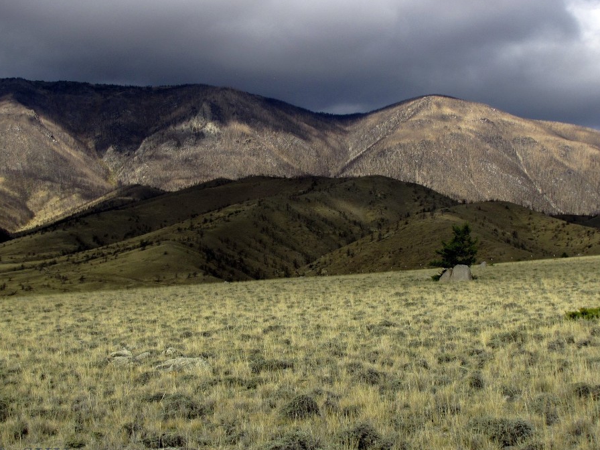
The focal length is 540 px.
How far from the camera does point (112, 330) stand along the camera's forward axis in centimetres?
1952

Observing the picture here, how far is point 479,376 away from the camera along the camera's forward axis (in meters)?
9.53

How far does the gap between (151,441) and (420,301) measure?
18.1 m

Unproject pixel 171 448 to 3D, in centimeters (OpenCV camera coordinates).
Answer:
(-162, 282, 673)

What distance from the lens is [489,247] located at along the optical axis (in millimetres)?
66841

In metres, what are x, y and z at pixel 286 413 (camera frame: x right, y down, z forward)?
(-0.20, 2.95, 8.39)

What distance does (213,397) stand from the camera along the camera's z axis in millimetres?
9496

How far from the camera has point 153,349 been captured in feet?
49.0

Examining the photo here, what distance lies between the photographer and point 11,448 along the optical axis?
24.5 feet

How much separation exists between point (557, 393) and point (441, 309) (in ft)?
39.4

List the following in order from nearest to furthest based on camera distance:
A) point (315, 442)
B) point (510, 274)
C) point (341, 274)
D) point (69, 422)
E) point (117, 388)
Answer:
point (315, 442)
point (69, 422)
point (117, 388)
point (510, 274)
point (341, 274)

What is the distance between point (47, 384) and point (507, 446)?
9.25 m

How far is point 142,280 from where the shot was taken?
5713cm

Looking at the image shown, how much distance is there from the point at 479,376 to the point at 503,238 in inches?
2773

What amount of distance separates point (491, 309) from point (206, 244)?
6056 centimetres

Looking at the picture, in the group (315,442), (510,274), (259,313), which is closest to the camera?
(315,442)

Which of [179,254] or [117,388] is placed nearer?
[117,388]

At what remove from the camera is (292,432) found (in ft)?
23.4

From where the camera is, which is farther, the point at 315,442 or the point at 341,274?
the point at 341,274

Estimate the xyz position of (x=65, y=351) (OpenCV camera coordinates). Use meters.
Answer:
(-6.71, 3.62, 15.34)

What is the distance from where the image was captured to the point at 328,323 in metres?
18.2

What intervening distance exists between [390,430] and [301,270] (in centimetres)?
6615
